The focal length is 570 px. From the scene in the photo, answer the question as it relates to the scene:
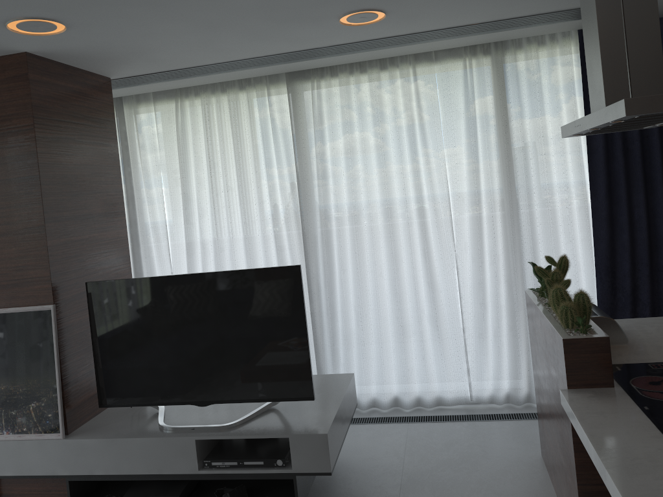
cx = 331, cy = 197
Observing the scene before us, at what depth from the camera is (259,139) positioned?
14.4 ft

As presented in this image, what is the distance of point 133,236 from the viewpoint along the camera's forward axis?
180 inches

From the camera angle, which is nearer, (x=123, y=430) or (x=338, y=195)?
(x=123, y=430)

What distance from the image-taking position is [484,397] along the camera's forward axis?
408 cm

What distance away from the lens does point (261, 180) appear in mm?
4371

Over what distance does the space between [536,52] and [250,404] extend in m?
2.93

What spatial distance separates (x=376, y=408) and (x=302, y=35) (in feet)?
9.00

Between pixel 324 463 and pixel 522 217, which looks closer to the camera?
pixel 324 463

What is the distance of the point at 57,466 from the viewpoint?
9.83 ft

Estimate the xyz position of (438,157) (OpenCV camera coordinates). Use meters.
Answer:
(0.77, -0.29, 4.08)

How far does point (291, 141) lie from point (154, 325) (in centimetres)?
178

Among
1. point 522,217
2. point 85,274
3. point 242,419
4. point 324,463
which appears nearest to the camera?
point 324,463

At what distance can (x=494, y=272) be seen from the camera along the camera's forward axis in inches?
159

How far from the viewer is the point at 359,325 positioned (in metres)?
4.22

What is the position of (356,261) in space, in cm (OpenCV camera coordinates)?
(18, 47, 419)

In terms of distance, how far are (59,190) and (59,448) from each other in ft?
4.48

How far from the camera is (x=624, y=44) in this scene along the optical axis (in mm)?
2484

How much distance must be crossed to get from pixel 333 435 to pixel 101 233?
6.06 ft

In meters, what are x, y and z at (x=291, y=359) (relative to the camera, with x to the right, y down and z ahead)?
(-0.21, 0.84, 2.96)

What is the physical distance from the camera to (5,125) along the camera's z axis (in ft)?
10.0

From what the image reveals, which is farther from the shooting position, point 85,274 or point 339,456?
point 339,456

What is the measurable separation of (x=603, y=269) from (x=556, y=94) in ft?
4.03

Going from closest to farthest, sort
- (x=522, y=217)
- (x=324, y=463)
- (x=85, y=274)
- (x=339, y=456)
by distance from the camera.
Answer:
(x=324, y=463), (x=85, y=274), (x=339, y=456), (x=522, y=217)
